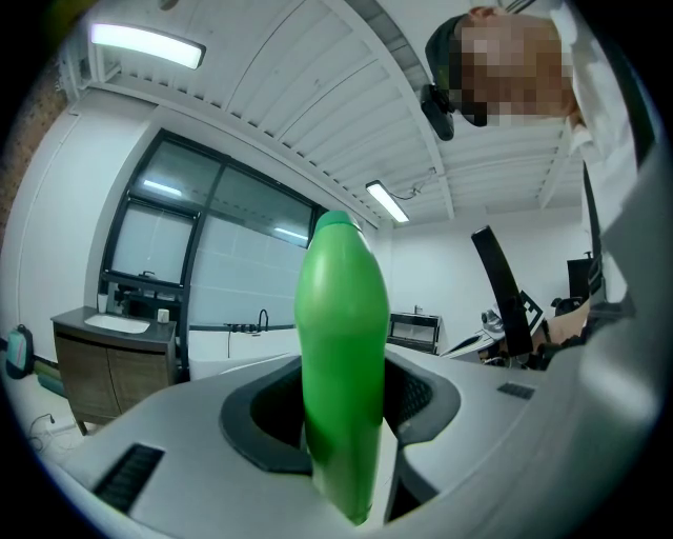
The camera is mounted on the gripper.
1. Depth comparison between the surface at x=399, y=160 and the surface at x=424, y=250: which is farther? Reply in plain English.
The surface at x=424, y=250 is the more distant one.
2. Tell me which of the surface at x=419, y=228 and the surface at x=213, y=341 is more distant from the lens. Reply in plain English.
Farther: the surface at x=419, y=228
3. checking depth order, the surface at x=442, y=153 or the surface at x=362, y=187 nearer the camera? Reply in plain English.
The surface at x=442, y=153 is closest.
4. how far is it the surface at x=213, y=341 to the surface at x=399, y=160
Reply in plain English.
Just about 3.0 m.
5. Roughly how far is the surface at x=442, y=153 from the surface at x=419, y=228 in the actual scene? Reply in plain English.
It comes to 1.7 m.
